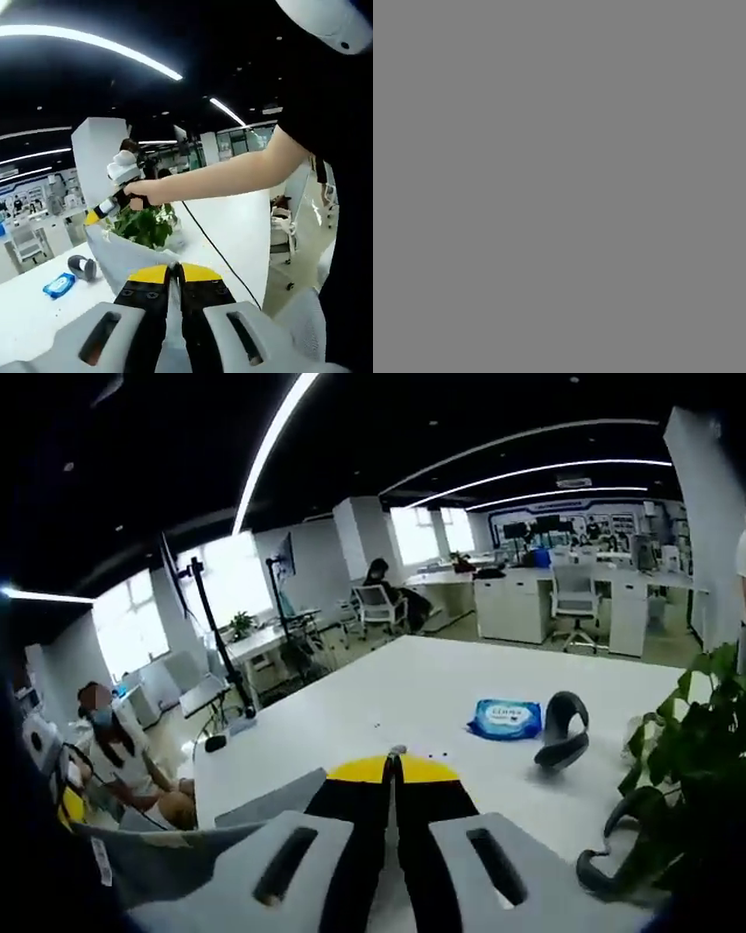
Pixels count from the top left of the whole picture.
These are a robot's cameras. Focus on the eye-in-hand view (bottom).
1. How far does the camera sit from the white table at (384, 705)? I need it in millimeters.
About 754 mm.
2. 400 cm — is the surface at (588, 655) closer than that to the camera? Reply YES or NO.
YES
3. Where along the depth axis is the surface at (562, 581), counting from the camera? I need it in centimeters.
Its depth is about 192.2 cm.
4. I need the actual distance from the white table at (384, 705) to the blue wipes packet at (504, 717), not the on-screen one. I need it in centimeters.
Close to 37.1 cm.
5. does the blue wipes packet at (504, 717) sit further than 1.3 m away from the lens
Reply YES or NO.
NO
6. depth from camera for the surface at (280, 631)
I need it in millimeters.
Somewhere near 2541 mm.
